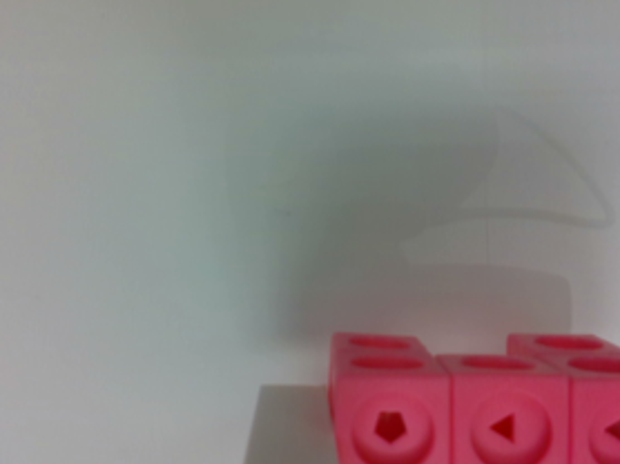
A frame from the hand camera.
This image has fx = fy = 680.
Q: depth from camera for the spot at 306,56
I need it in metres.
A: Roughly 0.151 m
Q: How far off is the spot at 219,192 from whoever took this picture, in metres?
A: Roughly 0.151 m
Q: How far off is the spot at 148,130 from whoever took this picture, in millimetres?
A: Roughly 150 mm
